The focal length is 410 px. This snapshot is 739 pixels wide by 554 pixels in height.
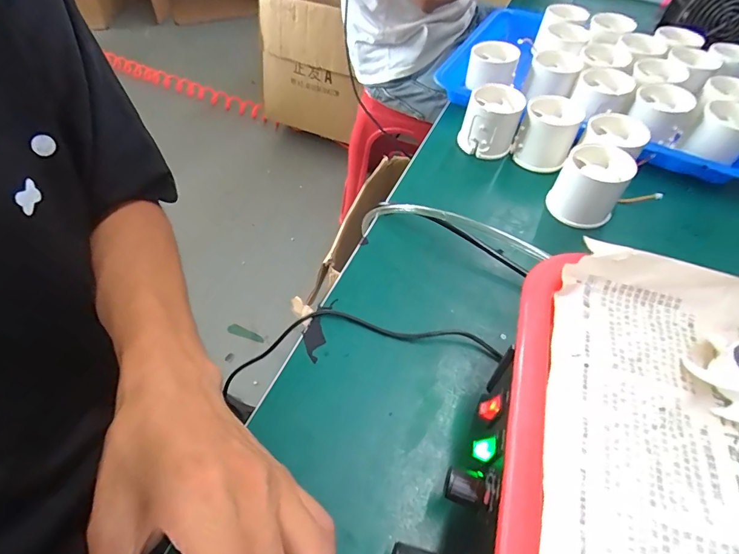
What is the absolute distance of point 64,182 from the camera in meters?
0.250

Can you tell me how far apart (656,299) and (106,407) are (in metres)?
0.347

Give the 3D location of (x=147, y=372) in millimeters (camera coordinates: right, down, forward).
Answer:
(-114, 49, 210)

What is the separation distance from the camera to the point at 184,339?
24.4 cm

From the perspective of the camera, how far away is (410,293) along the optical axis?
321 millimetres

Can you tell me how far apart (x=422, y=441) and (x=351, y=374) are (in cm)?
6.3

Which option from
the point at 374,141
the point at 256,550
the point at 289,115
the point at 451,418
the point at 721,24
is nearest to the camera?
the point at 256,550

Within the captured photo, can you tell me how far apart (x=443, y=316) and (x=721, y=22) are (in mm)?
571

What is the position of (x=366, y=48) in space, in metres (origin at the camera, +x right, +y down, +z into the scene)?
(-0.007, -0.509, 0.914)

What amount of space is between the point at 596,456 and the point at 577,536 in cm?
3.2

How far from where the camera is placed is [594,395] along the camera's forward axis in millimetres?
185

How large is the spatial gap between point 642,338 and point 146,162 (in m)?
0.349

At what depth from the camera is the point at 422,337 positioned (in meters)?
0.296

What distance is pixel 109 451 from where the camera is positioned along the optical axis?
177 millimetres

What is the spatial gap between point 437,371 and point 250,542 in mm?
164

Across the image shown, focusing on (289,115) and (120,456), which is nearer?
(120,456)

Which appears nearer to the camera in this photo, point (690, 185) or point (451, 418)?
point (451, 418)

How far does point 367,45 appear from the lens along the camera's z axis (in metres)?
0.909

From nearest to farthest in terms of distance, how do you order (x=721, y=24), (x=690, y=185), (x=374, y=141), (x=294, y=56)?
(x=690, y=185), (x=721, y=24), (x=374, y=141), (x=294, y=56)

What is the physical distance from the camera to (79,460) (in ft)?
0.885

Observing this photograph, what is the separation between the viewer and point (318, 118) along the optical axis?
1.524 m

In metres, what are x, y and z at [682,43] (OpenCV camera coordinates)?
(0.369, -0.275, 0.490)

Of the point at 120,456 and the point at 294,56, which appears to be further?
the point at 294,56
